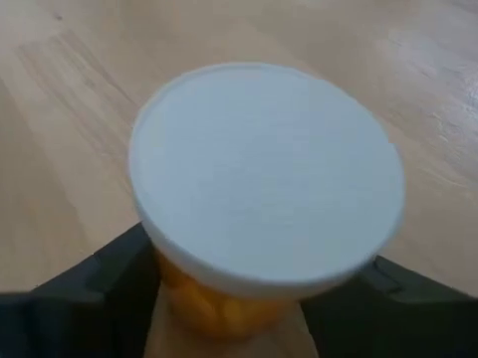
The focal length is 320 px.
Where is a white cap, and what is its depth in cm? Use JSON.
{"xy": [267, 168], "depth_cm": 5.3}
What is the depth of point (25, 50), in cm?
17.3
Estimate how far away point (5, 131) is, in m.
0.138
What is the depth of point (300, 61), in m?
0.172
